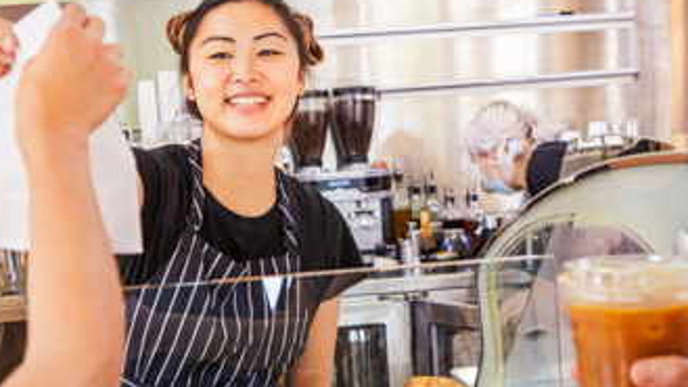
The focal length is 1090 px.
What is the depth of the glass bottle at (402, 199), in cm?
485.2
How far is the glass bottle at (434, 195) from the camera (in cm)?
489.5
